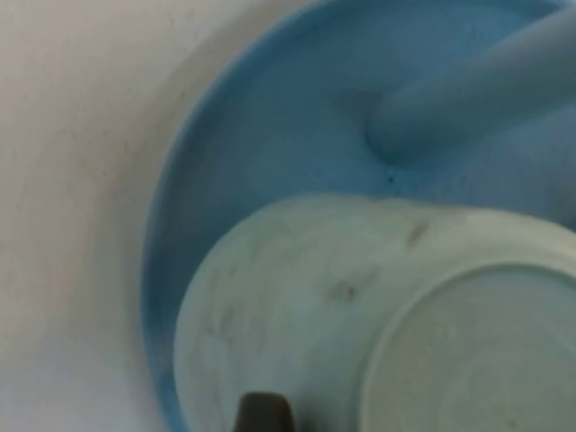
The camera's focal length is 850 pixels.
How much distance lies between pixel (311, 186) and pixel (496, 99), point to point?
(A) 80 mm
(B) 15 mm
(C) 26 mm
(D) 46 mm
A

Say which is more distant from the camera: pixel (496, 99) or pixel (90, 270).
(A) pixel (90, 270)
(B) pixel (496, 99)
A

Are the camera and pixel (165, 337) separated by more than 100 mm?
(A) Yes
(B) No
A

